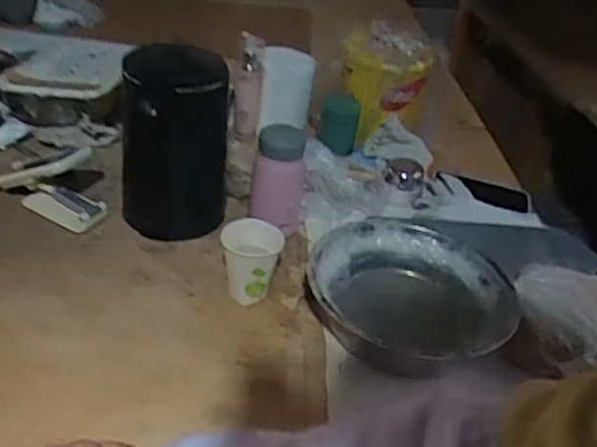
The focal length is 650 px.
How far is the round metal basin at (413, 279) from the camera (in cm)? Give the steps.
Opposite edges: (310, 255), (518, 324)
True span ~ 26.1 cm
Span in pixels = sqrt((518 - 310)**2 + (324 - 255)**2) = 219 px
Distance = focal length * true span / span in pixels = 650 * 26.1 / 219 = 77.5 cm
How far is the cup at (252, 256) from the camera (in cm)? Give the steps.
Opposite edges: (252, 217), (252, 305)
True span ~ 10.6 cm
Span in pixels = 305 - 217 = 88 px
Distance = focal length * true span / span in pixels = 650 * 10.6 / 88 = 78.3 cm
